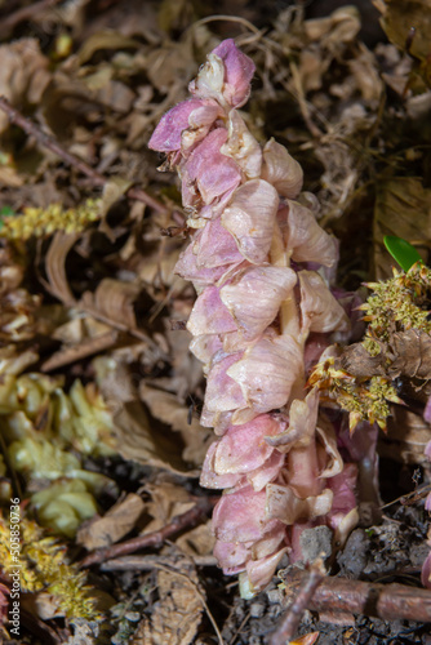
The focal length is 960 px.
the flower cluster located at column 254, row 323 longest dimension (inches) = 5
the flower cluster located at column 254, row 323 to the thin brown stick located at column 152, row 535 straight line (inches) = 3
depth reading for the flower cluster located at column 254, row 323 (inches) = 8
